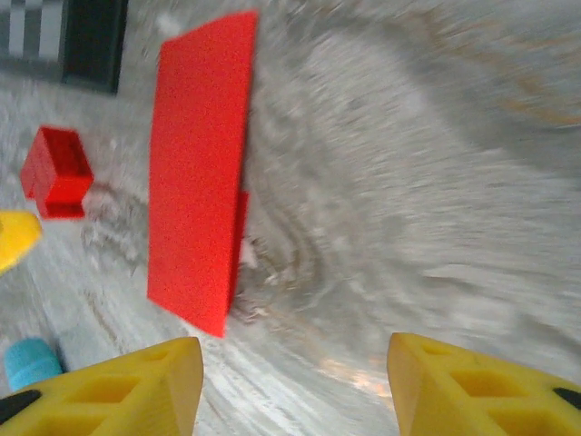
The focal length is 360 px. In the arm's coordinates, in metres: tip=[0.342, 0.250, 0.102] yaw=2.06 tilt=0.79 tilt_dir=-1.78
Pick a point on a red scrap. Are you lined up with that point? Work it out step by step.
Red scrap: pixel (55, 173)
Where the gripper would land if lowered straight down: (408, 299)
Error right in the picture ~ -0.298 m
Error up in the picture ~ 0.086 m
Picture right, in the arm's axes = (cos(yaw), sin(yaw)) = (cos(2.06), sin(2.06)) = (-0.470, 0.883)
Picture up, in the arm's axes = (-sin(yaw), cos(yaw)) = (-0.883, -0.470)
Move = error right * picture right + error up * picture up = -0.298 * (-0.470, 0.883) + 0.086 * (-0.883, -0.470) = (0.064, -0.304) m
New position = tip + move = (0.342, 0.250) + (0.064, -0.304) = (0.406, -0.054) m
Distance to move = sqrt(0.064**2 + (-0.304)**2) = 0.311 m
Lined up (within 0.02 m)? 0.311 >= 0.02, so no
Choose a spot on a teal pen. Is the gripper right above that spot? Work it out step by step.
Teal pen: pixel (27, 364)
Where the gripper would land if lowered straight down: (408, 299)
Error right in the picture ~ -0.388 m
Error up in the picture ~ -0.104 m
Picture right, in the arm's axes = (cos(yaw), sin(yaw)) = (cos(2.06), sin(2.06)) = (-0.470, 0.883)
Picture up, in the arm's axes = (-sin(yaw), cos(yaw)) = (-0.883, -0.470)
Move = error right * picture right + error up * picture up = -0.388 * (-0.470, 0.883) + (-0.104) * (-0.883, -0.470) = (0.274, -0.294) m
New position = tip + move = (0.342, 0.250) + (0.274, -0.294) = (0.616, -0.044) m
Distance to move = sqrt(0.274**2 + (-0.294)**2) = 0.402 m
Lined up (within 0.02 m)? 0.402 >= 0.02, so no
